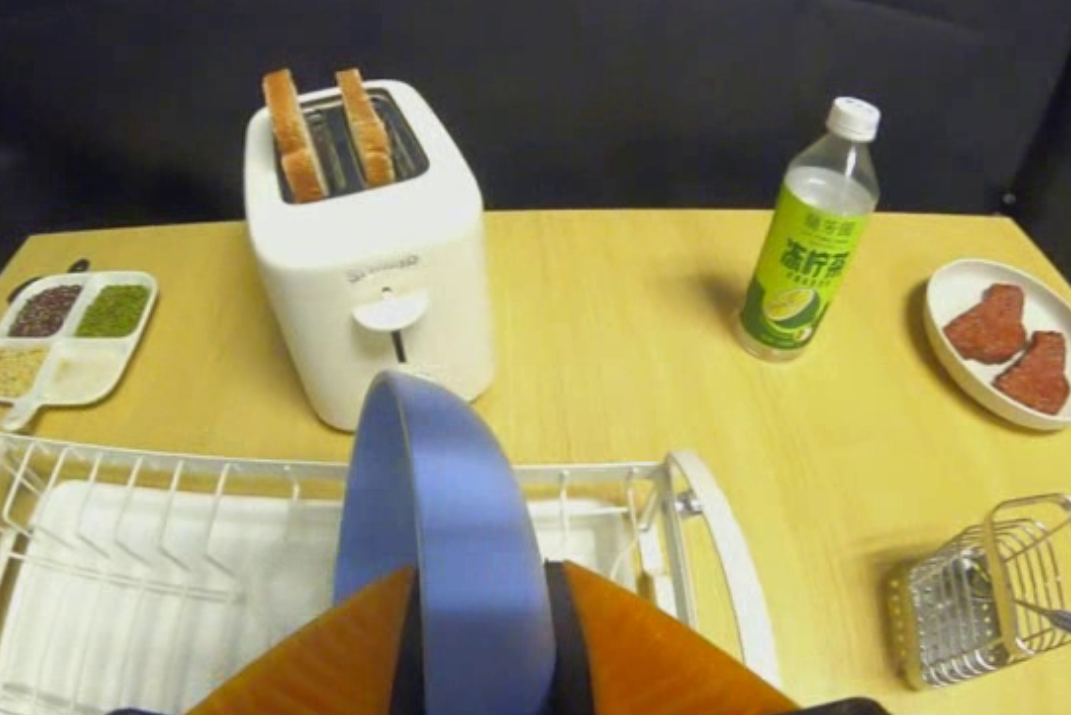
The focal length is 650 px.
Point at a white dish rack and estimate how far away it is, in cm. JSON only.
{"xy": [129, 567], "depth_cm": 30.9}
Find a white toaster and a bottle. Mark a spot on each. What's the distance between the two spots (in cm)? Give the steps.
White toaster: at (367, 250), depth ≈ 30.5 cm
Bottle: at (834, 191), depth ≈ 34.7 cm
Gap in the image plane ≈ 26.9 cm
Depth gap = 34.7 − 30.5 = 4.2 cm
Total distance = √(gap in the image plane² + depth gap²) = √(26.9² + 4.2²) = 27.2 cm
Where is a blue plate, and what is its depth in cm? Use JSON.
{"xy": [438, 438], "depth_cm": 14.2}
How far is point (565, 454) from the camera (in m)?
0.39
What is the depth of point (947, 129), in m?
0.64
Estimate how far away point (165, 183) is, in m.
0.57
